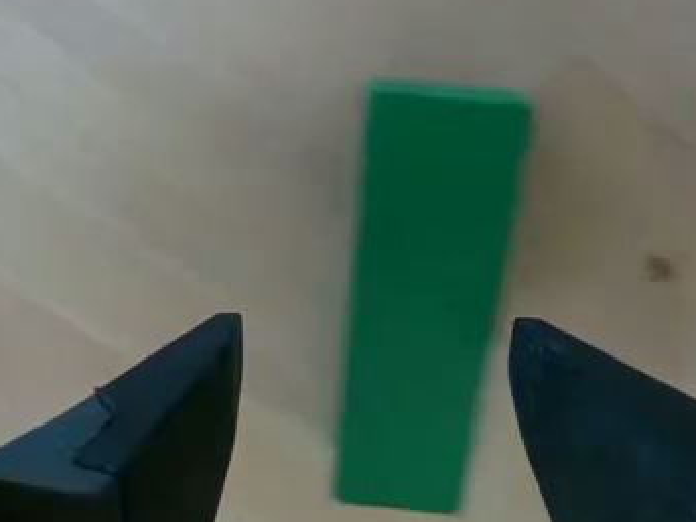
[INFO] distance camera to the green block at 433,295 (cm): 12.7
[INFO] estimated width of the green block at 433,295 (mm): 29
